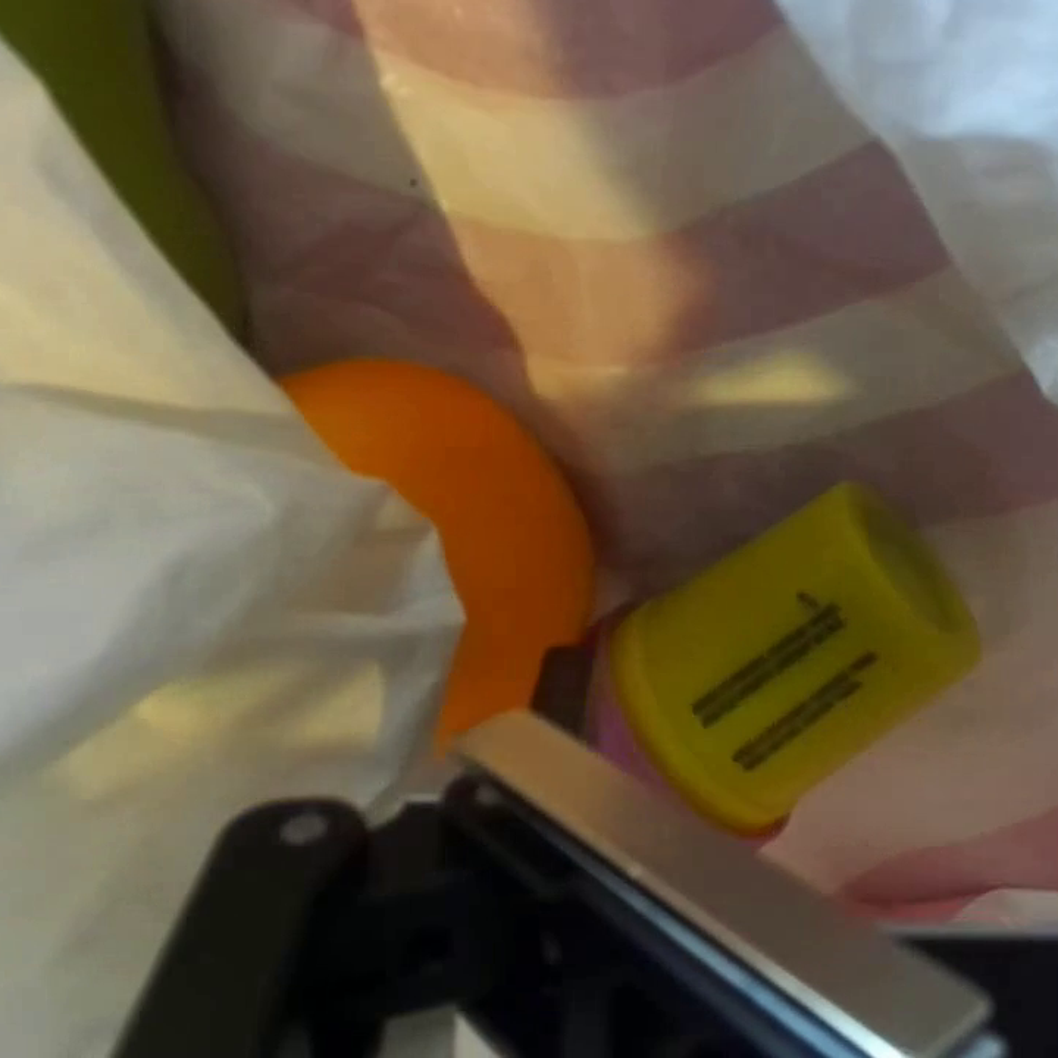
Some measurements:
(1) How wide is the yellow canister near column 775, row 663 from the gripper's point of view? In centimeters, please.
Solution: 3.9 cm
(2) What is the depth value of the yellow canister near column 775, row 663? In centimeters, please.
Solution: 17.4 cm
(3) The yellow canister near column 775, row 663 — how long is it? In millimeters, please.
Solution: 61 mm
